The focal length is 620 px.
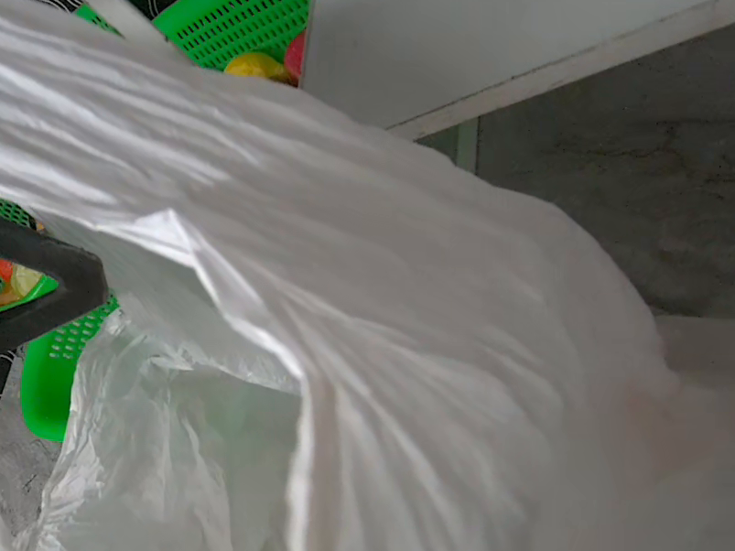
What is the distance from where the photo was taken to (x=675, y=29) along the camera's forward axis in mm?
221

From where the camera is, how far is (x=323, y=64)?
29.7cm

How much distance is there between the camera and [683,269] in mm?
357

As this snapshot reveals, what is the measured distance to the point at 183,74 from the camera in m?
0.108

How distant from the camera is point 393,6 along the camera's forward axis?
0.286m

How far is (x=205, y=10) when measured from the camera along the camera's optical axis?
1.740 ft

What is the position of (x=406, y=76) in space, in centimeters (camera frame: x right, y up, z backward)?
(1.0, 7.1, -26.6)

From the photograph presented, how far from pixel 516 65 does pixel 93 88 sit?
0.170 metres

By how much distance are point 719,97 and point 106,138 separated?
1.169ft

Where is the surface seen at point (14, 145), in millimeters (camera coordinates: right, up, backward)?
(-56, 21, -90)

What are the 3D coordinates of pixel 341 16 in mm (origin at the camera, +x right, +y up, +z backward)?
(-16, 108, -303)

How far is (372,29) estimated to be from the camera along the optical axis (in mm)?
287

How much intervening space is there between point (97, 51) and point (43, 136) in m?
0.017

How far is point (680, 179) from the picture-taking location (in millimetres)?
377

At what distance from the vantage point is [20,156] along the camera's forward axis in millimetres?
90
